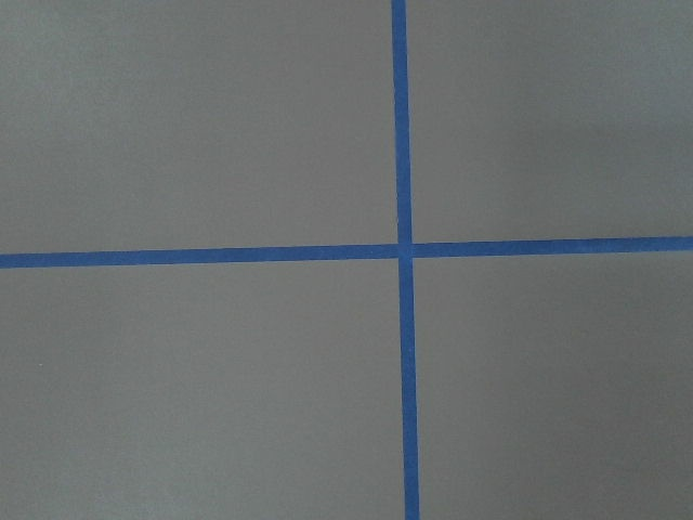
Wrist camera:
### How far does the camera sit from the point at <17, 33>? (in mm) Leave out the unit.
365

### please estimate depth for the point at <353, 196>
(in mm) Leave out the unit.
354

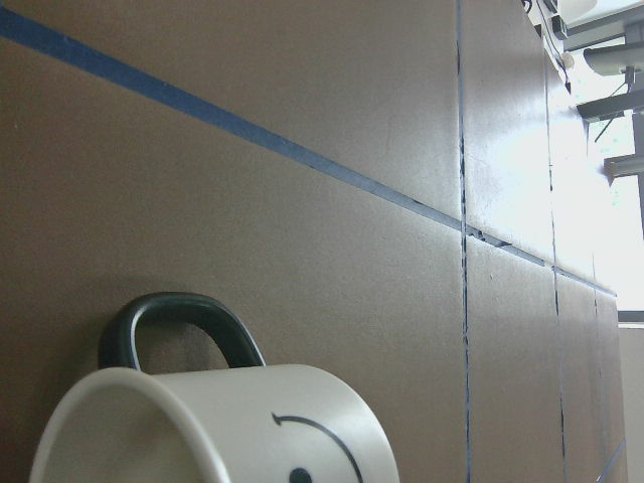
### How far does the camera sit from the point at <289, 85>? (in mm) Leave out the unit.
265

### please estimate depth for the point at <294, 300>
(in mm) Leave out the unit.
255

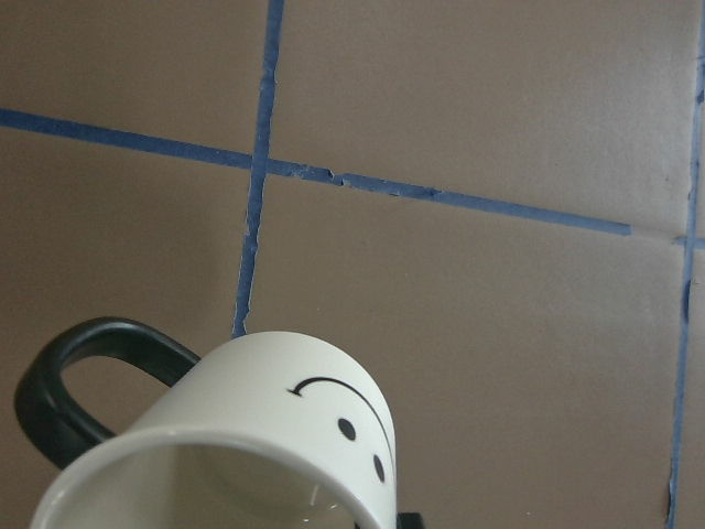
### How far does the camera sit from the point at <407, 290>? (in mm) Leave out the unit.
341

### please estimate depth for the point at <115, 116>
(in mm) Leave out the unit.
299

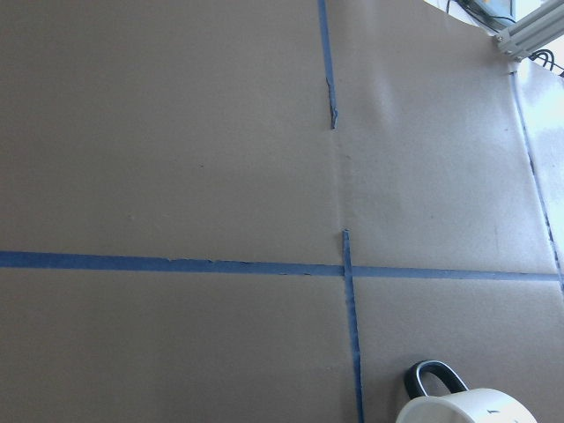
### How far does the camera sit from the point at <40, 308>? (in mm) Leave out the unit.
248

### please estimate depth for the point at <415, 143>
(in mm) Leave out the unit.
489

